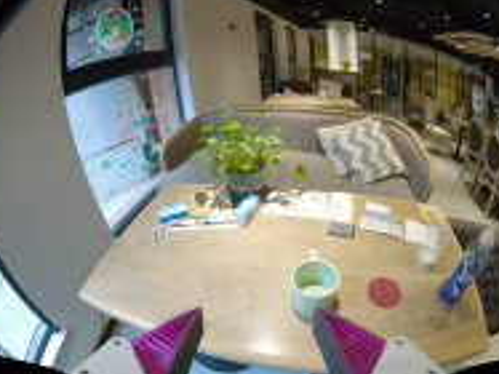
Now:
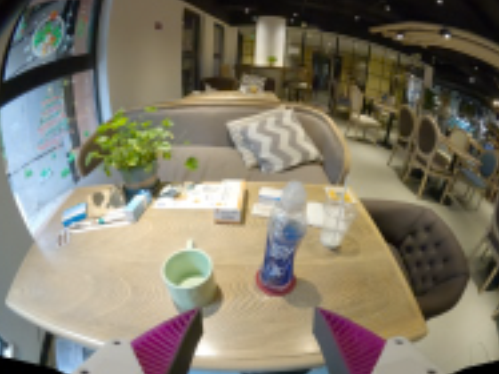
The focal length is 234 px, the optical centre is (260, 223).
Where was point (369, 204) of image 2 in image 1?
[453, 223]
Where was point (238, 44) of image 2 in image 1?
[310, 47]
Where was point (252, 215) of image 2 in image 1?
[360, 228]
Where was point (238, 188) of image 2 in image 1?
[348, 201]
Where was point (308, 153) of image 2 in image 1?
[395, 167]
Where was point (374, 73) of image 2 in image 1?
[441, 81]
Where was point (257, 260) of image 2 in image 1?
[368, 273]
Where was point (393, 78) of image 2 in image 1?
[459, 88]
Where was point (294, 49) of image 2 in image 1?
[366, 54]
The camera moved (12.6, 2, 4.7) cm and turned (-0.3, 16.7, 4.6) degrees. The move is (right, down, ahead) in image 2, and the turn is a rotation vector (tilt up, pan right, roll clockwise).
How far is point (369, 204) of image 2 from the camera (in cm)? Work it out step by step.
Match in image 1: (453, 223)
Lens distortion: too large to triangulate
Depth ≈ 99.9 cm
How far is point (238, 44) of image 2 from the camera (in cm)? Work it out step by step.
Match in image 1: (310, 47)
Lens distortion: too large to triangulate
Depth ≈ 498.9 cm
